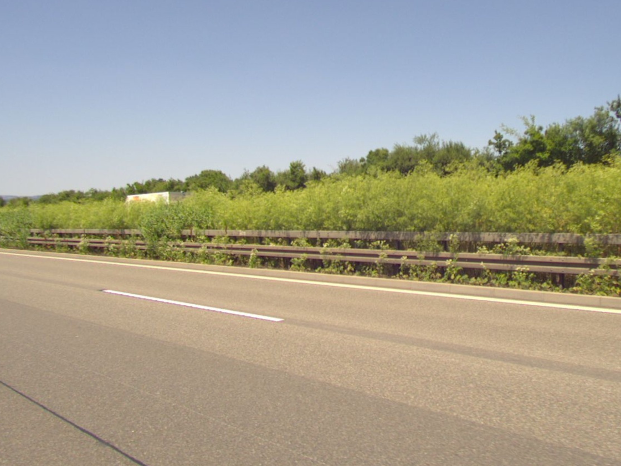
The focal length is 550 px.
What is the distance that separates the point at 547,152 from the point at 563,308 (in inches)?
1173

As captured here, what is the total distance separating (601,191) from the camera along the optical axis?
32.9 ft

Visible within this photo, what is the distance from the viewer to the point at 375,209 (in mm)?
12986

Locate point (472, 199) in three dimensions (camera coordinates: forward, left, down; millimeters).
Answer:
(11419, -3426, -680)

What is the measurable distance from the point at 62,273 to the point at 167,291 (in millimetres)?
7676

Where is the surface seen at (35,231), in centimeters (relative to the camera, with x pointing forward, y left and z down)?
(3084, 1443, -9)

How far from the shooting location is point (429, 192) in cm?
1177

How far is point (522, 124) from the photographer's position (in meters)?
37.0

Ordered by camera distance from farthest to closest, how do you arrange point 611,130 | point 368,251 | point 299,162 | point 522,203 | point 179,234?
point 299,162 > point 611,130 > point 179,234 > point 368,251 > point 522,203

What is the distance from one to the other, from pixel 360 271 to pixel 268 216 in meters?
3.80

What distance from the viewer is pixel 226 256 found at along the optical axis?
17.9 meters

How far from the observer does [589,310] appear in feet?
28.3

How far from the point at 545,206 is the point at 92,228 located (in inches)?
826

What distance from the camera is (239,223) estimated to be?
17.3 m

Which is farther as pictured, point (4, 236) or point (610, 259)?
point (4, 236)

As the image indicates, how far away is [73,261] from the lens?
79.7 feet

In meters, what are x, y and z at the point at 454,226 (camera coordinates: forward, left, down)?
(12.09, -3.22, -0.14)

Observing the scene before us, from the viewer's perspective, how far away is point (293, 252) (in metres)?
15.3

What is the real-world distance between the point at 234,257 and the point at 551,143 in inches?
1050

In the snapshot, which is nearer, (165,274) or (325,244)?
(325,244)

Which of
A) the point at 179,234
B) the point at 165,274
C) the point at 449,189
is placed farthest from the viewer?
the point at 179,234

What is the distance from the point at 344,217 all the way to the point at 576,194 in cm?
572

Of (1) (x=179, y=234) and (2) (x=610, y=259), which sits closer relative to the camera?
(2) (x=610, y=259)
